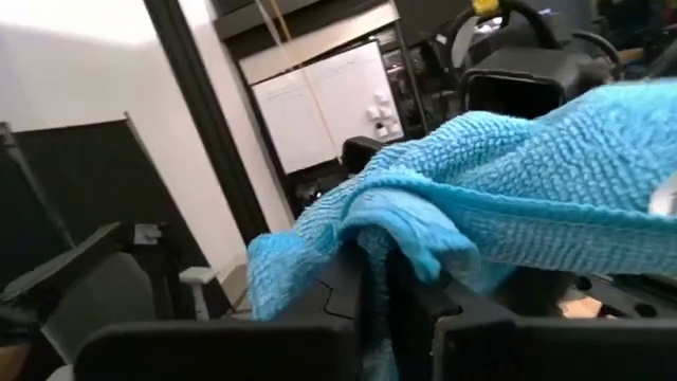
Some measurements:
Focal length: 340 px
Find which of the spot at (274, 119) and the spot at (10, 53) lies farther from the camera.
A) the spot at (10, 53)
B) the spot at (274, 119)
B)
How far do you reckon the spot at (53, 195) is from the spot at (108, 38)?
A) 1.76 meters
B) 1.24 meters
B)
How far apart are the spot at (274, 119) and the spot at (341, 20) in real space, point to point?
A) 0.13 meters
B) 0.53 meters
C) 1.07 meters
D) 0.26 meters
C)
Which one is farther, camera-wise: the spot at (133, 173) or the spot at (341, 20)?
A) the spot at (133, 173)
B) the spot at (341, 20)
B)
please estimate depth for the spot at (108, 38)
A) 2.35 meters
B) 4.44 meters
A)
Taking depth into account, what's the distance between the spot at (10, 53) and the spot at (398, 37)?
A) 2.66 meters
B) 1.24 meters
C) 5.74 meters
A)
